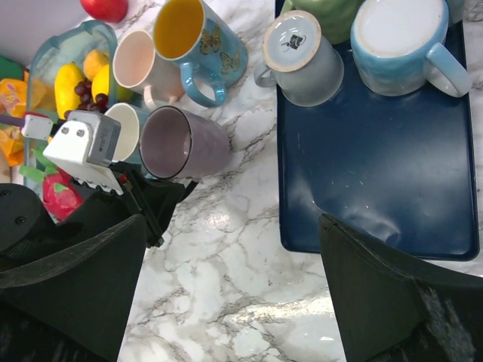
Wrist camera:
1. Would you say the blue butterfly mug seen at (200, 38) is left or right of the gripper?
Left.
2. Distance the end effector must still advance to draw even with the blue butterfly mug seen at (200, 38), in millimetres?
Roughly 271 mm.
